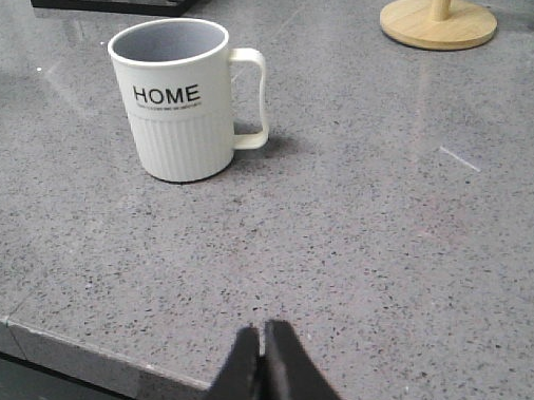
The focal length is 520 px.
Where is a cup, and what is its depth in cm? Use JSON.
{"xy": [172, 63], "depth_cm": 32.8}
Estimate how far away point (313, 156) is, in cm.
41.3
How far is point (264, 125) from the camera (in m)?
0.40
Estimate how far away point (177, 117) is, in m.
0.35
